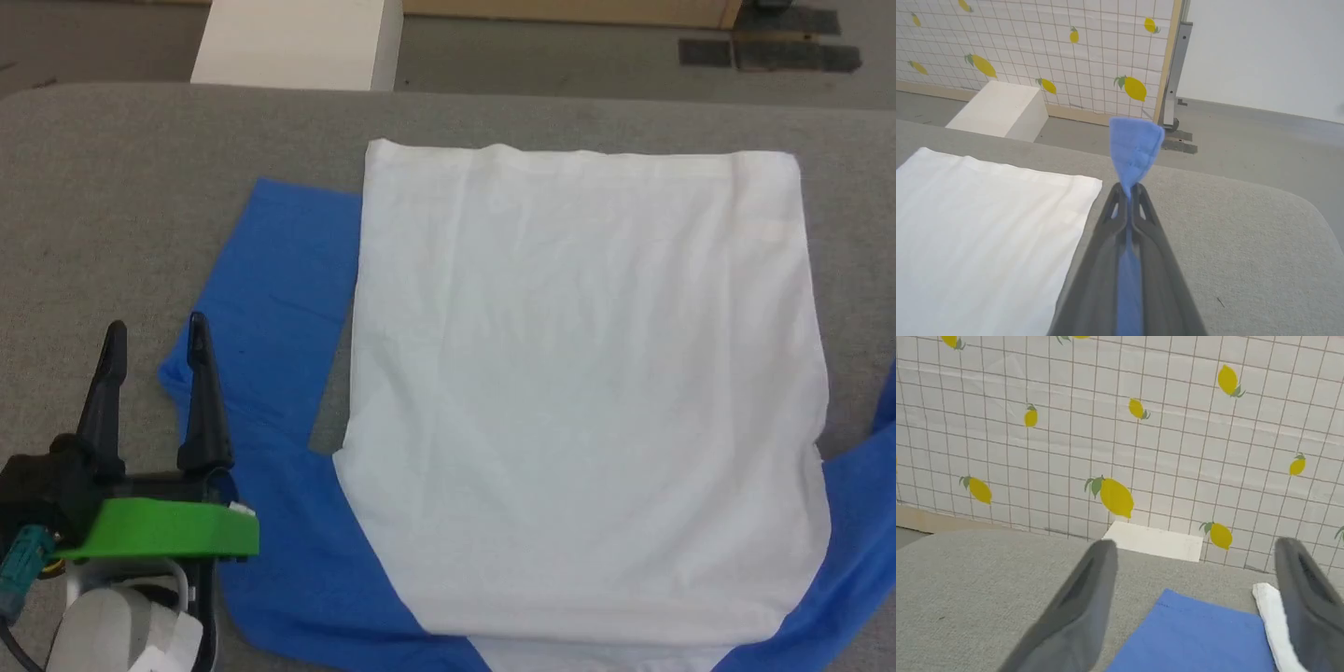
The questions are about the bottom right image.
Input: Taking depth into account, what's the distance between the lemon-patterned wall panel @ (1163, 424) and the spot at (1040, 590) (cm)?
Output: 58.5 centimetres
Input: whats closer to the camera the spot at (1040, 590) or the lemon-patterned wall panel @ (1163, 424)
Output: the spot at (1040, 590)
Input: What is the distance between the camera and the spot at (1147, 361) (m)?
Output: 0.835 metres
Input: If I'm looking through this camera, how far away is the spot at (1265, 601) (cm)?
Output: 36.5 centimetres
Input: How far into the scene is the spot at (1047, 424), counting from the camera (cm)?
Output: 94.8 centimetres
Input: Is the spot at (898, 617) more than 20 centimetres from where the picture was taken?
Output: yes
